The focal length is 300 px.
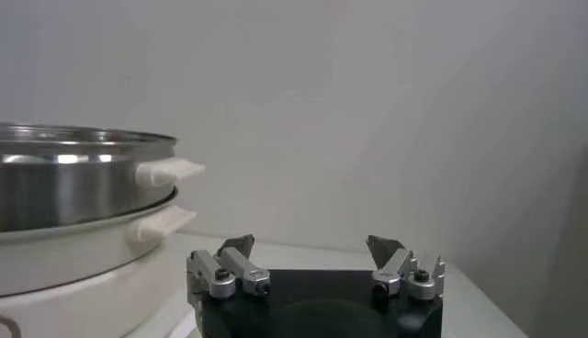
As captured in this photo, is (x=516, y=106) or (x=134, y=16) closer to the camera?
(x=516, y=106)

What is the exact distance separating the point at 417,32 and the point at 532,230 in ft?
1.439

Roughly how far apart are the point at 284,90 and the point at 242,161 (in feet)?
0.555

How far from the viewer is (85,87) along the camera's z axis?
642 millimetres

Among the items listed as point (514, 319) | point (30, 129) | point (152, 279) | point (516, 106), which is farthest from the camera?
point (514, 319)

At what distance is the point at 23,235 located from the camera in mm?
238

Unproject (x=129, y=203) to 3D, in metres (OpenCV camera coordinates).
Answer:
(-0.169, 0.033, 0.300)

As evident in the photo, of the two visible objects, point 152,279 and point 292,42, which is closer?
point 152,279

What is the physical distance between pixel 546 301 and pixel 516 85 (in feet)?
1.409

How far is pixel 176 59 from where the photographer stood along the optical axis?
0.617 metres

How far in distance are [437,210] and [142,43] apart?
2.262 feet

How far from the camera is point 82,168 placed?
25.9cm

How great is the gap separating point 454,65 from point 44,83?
2.767 ft

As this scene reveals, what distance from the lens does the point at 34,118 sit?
66.1 cm

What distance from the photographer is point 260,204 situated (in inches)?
25.13

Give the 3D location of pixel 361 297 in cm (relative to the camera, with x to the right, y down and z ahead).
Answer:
(3.1, 6.0, 14.3)

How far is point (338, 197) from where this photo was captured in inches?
24.23

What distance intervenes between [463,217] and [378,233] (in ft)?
0.546

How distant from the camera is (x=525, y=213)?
573 mm

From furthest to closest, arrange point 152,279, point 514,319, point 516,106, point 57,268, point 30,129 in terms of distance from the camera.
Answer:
point 514,319
point 516,106
point 30,129
point 152,279
point 57,268

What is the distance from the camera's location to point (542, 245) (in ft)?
1.897

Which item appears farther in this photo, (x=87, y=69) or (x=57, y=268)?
(x=87, y=69)

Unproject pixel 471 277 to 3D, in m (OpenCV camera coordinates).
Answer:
(0.355, 0.219, 0.607)
